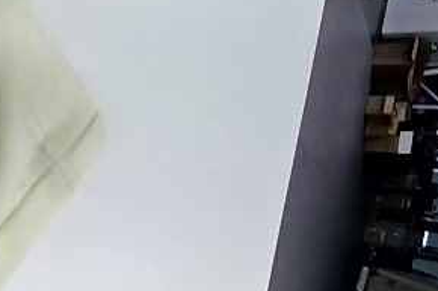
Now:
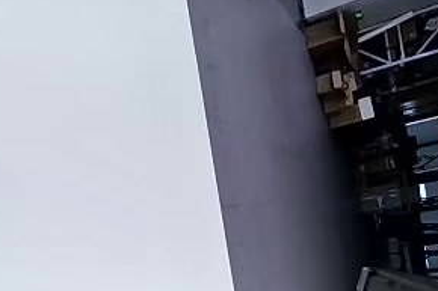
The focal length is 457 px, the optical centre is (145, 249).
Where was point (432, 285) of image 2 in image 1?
on the gripper
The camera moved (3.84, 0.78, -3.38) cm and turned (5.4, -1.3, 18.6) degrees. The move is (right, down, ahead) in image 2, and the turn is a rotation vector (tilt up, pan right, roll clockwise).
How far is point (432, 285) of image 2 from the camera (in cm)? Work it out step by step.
Match in image 1: it moves with the camera, so can't triangulate
Depth: about 7.5 cm
